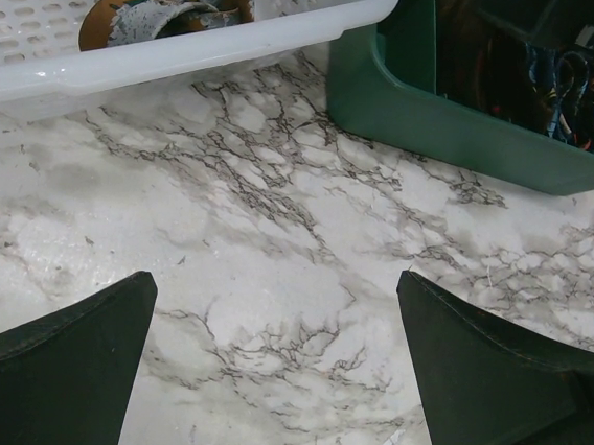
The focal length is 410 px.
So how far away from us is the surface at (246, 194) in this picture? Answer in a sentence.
The camera sees the surface at (246, 194) at a depth of 28.9 centimeters.

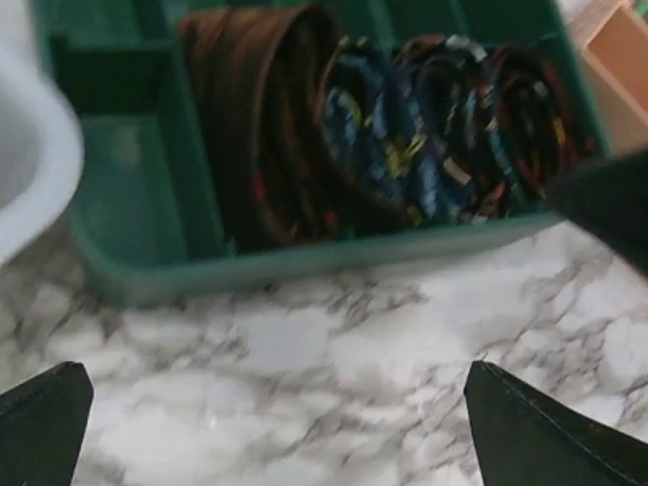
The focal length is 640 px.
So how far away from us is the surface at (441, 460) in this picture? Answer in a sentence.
The camera sees the surface at (441, 460) at a depth of 36.6 centimeters.

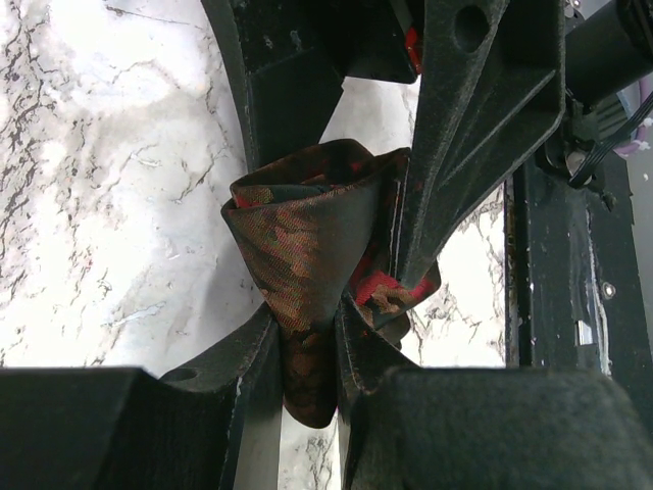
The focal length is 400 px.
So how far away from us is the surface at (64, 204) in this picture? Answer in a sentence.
The camera sees the surface at (64, 204) at a depth of 15.5 centimeters.

